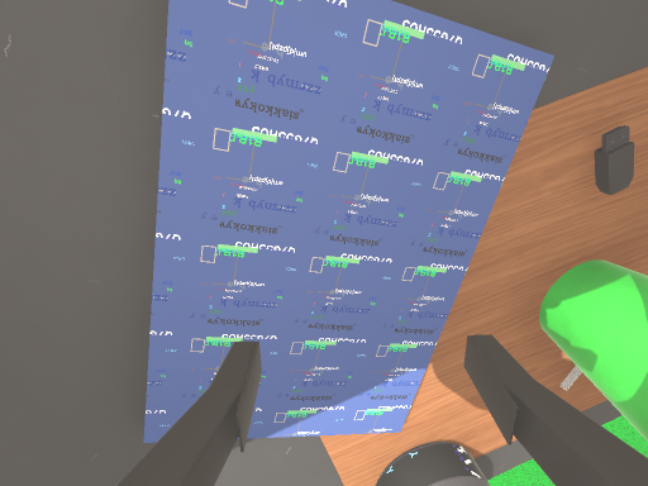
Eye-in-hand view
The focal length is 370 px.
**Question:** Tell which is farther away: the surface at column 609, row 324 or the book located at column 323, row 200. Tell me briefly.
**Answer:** The surface at column 609, row 324 is more distant.

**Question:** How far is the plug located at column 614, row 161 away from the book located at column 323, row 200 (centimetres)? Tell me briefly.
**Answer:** That's roughly 16.1cm.

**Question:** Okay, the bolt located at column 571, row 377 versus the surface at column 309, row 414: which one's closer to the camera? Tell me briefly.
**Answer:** The surface at column 309, row 414.

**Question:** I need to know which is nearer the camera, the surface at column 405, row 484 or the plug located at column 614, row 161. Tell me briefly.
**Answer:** That's the plug located at column 614, row 161.

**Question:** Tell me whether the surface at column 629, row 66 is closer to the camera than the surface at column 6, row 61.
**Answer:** no

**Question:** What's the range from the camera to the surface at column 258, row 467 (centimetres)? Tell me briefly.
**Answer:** The camera is 25.1cm from the surface at column 258, row 467.

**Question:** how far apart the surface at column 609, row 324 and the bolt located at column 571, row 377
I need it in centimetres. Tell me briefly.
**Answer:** Roughly 10.1cm.

